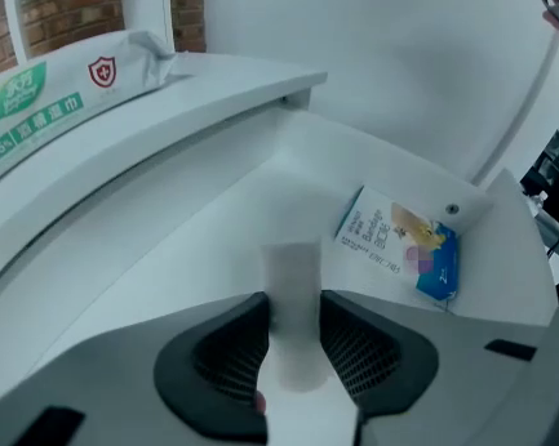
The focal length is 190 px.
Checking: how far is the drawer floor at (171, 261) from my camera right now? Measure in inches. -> 7.0 in
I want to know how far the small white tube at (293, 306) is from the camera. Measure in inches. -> 4.0 in
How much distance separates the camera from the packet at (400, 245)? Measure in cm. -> 18.2 cm
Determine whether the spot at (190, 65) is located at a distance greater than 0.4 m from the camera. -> No
